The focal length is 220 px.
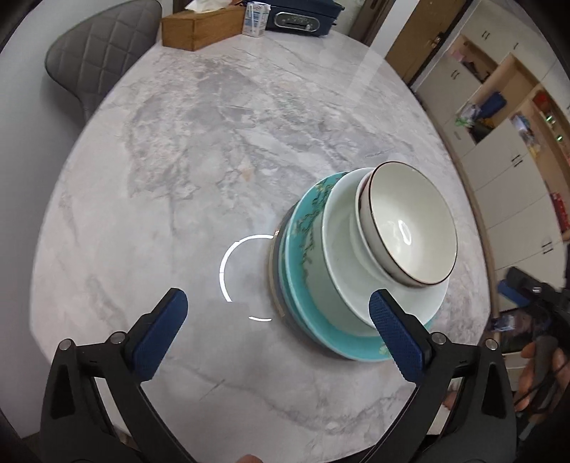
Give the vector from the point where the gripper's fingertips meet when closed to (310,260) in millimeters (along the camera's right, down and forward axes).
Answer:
(30, -3, 74)

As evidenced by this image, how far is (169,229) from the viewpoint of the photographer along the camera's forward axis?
0.783 ft

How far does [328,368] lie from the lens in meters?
0.218

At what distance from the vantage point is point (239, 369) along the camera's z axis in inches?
7.86

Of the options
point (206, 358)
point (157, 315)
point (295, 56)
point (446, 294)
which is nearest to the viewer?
point (157, 315)

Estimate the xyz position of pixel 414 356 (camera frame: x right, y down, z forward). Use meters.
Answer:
(0.054, 0.051, 0.064)

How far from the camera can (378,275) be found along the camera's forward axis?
0.165 meters

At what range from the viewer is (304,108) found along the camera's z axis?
377 millimetres

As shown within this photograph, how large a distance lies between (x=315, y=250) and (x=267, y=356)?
130 millimetres

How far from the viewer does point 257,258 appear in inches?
9.88

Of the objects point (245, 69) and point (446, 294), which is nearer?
point (446, 294)

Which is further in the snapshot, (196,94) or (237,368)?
(196,94)

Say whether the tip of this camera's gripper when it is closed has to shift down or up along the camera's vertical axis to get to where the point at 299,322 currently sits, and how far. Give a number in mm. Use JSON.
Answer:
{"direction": "down", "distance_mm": 59}

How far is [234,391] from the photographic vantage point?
0.617ft

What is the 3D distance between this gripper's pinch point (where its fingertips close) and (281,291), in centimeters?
9.5

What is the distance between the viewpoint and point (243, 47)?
45.2 cm

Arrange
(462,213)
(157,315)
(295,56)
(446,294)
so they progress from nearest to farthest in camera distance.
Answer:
(157,315)
(446,294)
(462,213)
(295,56)

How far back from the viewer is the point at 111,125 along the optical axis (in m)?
0.270

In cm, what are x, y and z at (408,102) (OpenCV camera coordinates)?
(42.5, -40.9, 54.2)

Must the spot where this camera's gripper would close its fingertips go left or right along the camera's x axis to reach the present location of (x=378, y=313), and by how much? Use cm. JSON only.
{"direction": "right", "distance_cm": 5.3}

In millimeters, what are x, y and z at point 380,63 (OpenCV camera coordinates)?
(423, -678, 650)

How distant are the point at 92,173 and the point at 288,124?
33.0cm

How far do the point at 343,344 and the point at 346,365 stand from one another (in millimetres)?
66

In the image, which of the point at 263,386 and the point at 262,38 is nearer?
the point at 263,386

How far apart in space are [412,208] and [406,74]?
402.6 cm

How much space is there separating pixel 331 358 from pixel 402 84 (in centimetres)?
90.9

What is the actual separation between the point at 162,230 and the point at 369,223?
0.729 ft
